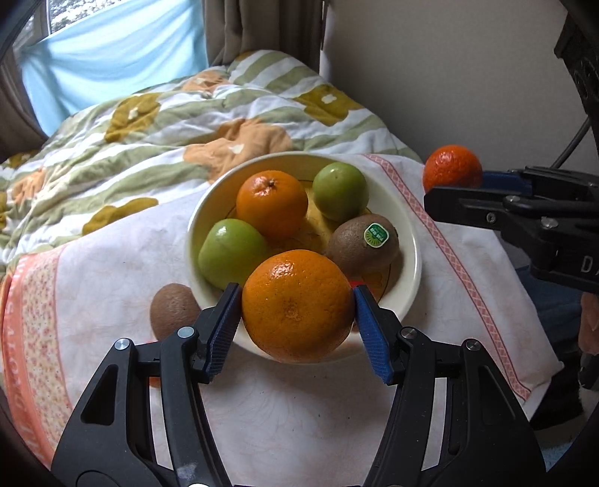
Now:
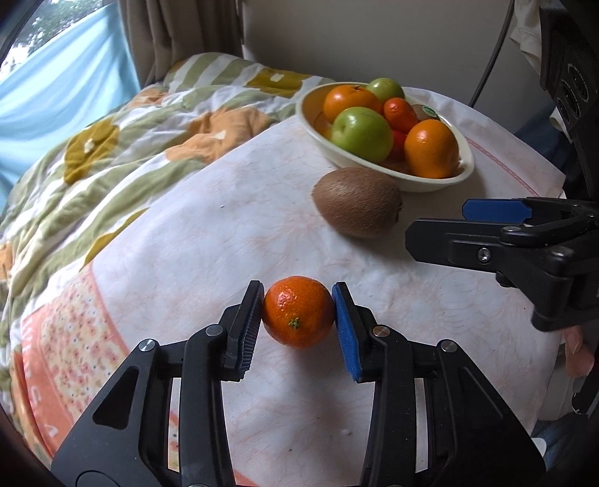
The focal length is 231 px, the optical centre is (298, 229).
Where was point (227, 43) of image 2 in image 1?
[304, 44]
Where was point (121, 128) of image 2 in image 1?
[160, 109]
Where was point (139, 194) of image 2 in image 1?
[146, 182]
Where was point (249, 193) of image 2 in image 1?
[143, 260]
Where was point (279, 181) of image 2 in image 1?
[165, 259]
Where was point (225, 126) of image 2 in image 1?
[246, 140]
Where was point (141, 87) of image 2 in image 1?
[209, 65]
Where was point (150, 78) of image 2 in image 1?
[217, 59]
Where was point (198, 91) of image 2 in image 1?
[243, 92]
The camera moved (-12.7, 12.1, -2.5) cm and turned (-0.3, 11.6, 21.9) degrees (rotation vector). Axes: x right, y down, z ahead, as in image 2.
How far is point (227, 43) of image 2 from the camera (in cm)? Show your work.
In image 1: (304, 44)
Lens distortion: too large to triangulate
Depth ≈ 92.2 cm
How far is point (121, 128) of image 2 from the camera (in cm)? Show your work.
In image 1: (160, 109)
Lens distortion: too large to triangulate
Depth ≈ 47.5 cm
